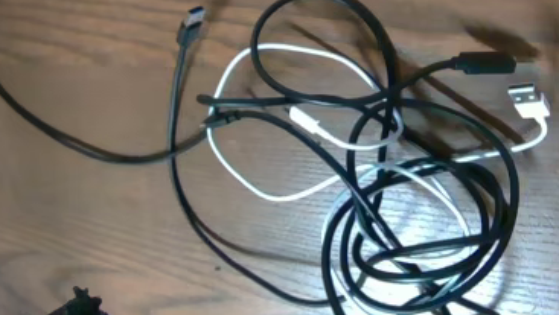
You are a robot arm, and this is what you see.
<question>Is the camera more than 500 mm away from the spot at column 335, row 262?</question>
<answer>No.</answer>
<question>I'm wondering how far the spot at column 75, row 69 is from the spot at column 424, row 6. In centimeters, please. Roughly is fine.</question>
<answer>About 29 cm apart.</answer>
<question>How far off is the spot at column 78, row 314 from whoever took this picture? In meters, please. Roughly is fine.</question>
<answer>Around 0.09 m.</answer>
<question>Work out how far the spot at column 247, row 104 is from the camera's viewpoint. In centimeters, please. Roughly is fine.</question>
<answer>Estimated at 32 cm.</answer>
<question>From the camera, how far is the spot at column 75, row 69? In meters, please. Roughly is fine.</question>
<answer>0.43 m, roughly.</answer>
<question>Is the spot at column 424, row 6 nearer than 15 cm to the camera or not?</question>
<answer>No.</answer>
